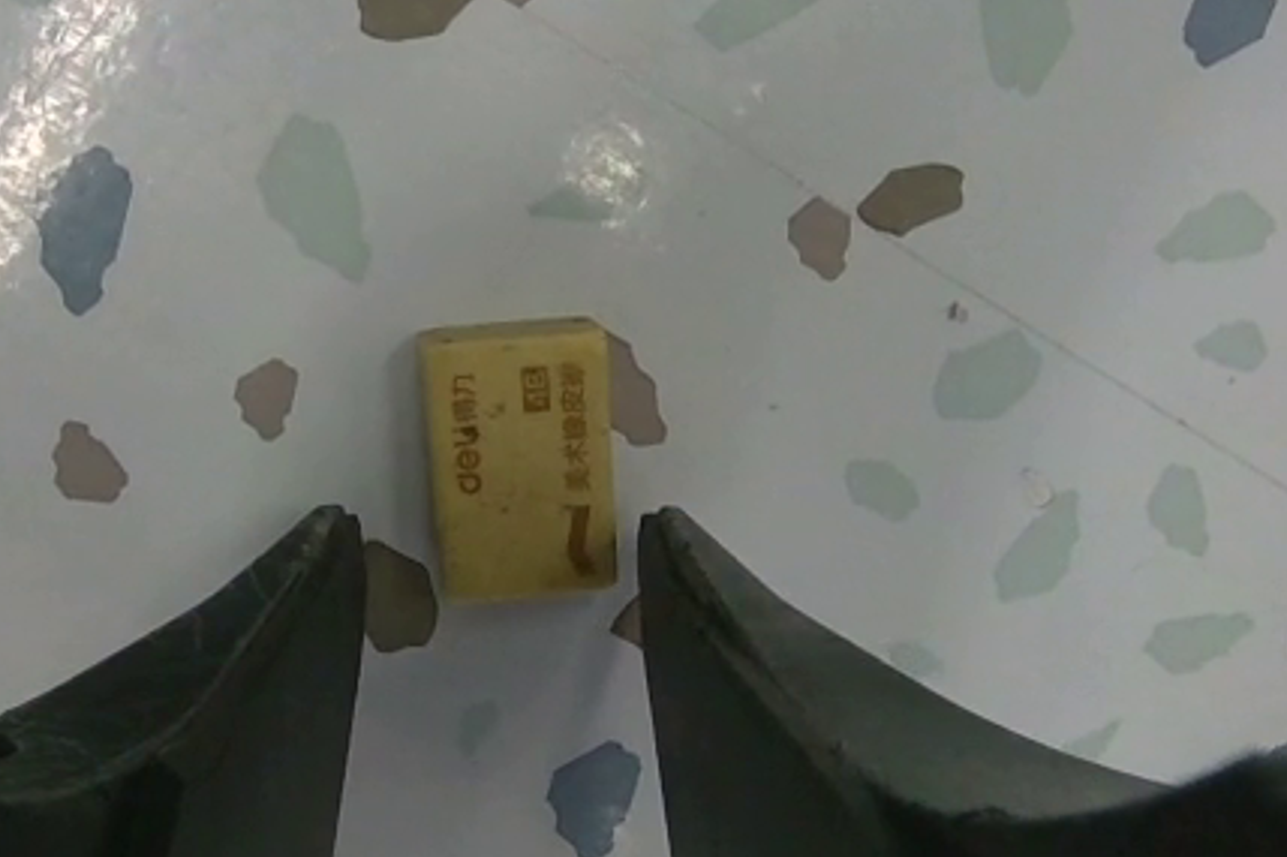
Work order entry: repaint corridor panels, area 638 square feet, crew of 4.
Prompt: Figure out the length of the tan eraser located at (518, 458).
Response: Around 3.3 centimetres, longest side.

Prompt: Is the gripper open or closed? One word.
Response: Open

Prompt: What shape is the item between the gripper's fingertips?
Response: It is a rectangular block.

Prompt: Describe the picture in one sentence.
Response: A yellow deli eraser with brown printing lies on a speckled terrazzo-style surface, with two dark gripper fingers reaching toward it.

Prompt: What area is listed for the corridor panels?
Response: The listed area is 638 square feet.

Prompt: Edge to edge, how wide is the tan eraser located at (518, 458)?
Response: Approximately 2.1 centimetres.

